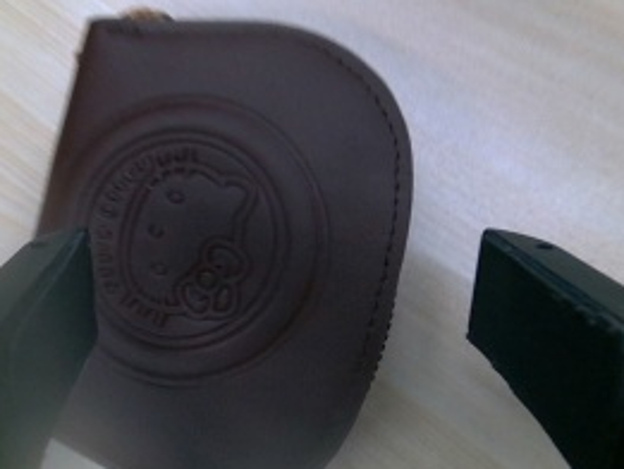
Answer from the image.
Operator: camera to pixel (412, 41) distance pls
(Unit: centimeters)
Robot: Around 13.7cm
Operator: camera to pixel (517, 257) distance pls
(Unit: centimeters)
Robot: Around 8.9cm
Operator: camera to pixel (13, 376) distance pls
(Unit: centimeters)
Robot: Around 6.3cm
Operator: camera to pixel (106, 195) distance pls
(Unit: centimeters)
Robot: Around 11.3cm
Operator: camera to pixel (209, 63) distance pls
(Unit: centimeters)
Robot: Around 11.3cm
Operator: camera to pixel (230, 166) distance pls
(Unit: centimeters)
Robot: Around 11.1cm
